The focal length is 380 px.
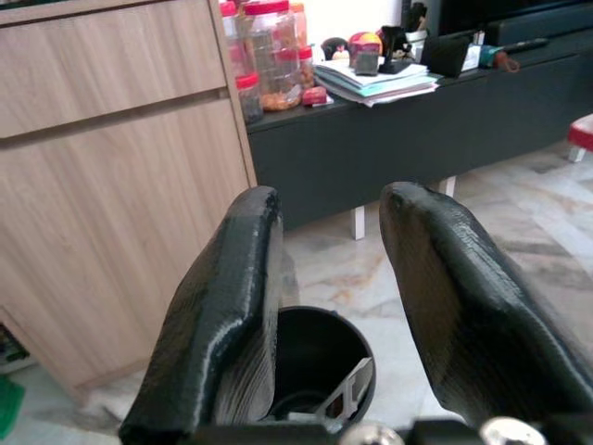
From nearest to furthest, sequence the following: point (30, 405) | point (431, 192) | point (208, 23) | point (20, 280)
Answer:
point (431, 192)
point (208, 23)
point (20, 280)
point (30, 405)

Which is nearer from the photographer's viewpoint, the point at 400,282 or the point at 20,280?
the point at 400,282

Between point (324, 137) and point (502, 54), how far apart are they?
574mm

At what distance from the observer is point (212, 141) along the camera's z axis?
0.733 metres

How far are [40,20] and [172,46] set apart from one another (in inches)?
7.06

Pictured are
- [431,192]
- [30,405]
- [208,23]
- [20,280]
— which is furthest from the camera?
[30,405]

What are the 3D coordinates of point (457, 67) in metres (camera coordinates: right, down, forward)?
(0.454, -0.419, 1.036)

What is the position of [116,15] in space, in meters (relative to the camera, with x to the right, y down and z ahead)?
(-0.265, -0.306, 0.568)

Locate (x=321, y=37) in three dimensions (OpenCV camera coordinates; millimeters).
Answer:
(97, -604, 1255)

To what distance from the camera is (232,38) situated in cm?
87.8

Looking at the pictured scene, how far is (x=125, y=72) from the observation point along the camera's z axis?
24.20 inches

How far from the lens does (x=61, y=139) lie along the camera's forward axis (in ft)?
2.086

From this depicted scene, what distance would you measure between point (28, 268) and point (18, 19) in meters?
0.447

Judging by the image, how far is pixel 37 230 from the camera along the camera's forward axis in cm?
70.4

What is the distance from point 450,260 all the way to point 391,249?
32 mm

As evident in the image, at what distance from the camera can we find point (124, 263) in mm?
807

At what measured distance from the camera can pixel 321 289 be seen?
121.0 centimetres

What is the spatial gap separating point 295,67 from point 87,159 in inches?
22.08

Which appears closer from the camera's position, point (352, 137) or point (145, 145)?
point (145, 145)

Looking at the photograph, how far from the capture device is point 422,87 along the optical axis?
3.190 ft

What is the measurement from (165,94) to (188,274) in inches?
26.08

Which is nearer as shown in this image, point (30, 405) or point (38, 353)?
point (38, 353)

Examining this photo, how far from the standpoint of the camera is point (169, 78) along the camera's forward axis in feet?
2.112
